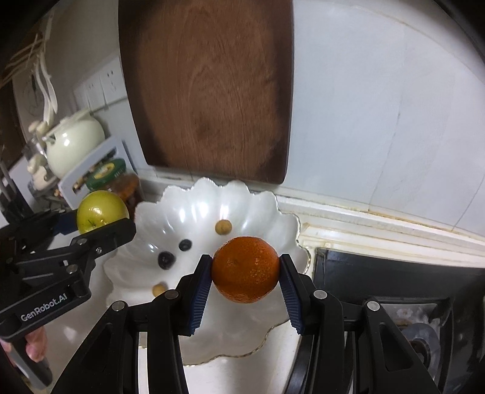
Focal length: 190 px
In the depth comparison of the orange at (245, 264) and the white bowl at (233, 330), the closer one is the orange.
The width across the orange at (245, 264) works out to 4.1 cm.
